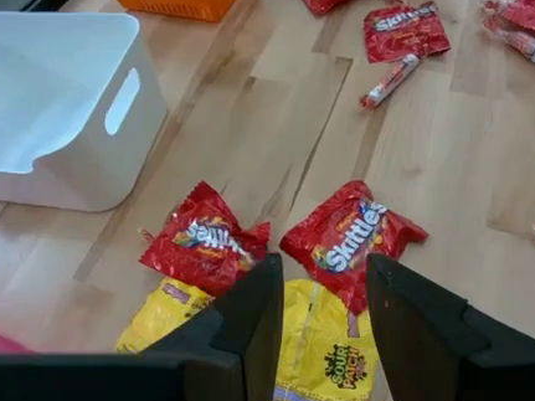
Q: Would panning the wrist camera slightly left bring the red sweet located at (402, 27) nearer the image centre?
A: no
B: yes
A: A
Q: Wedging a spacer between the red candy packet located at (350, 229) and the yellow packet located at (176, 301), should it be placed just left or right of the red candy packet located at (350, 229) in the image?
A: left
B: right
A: A
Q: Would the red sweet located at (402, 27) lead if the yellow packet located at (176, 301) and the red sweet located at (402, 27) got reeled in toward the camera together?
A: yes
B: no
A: B
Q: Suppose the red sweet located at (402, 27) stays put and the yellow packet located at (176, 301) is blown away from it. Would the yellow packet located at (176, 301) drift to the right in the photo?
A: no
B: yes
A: A
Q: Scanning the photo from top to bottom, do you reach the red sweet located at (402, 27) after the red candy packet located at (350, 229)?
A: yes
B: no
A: B
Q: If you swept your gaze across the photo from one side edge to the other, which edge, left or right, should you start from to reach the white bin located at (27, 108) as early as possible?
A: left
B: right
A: A
